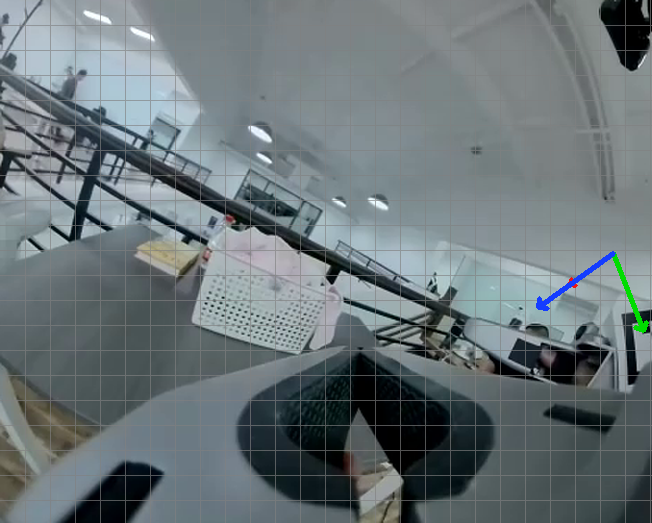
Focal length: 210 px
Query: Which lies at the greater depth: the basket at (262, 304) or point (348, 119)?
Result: Point (348, 119).
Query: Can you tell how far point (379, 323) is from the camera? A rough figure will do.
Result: Approximately 3.3 metres.
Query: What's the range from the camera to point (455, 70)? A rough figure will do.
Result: Approximately 1.7 metres.
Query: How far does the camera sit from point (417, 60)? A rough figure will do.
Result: Approximately 2.0 metres.
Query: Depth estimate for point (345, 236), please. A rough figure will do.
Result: Approximately 6.5 metres.
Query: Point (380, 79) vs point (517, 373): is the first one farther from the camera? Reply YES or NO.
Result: YES.
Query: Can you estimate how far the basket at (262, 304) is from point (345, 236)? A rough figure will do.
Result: Approximately 6.1 metres.
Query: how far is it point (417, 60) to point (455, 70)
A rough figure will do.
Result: Approximately 0.6 metres.
